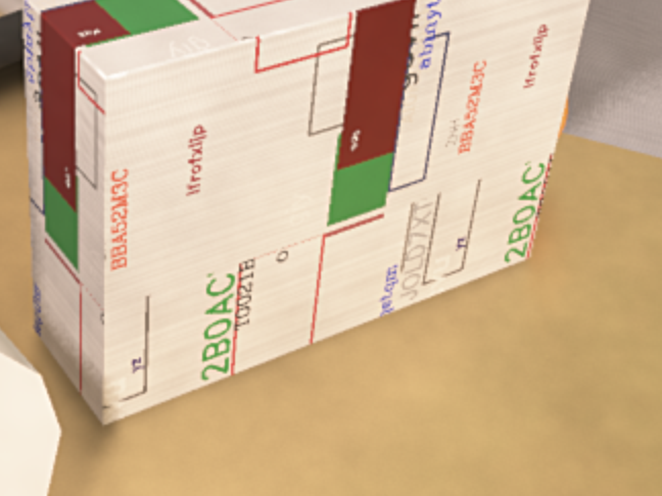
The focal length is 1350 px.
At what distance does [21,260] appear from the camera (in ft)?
1.872

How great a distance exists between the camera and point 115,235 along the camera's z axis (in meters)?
0.449

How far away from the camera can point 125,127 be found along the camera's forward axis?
1.392ft

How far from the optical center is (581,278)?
0.601m

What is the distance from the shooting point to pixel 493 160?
1.806 feet

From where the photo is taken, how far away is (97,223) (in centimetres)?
44.8

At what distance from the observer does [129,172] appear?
436mm

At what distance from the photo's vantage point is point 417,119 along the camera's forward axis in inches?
20.00
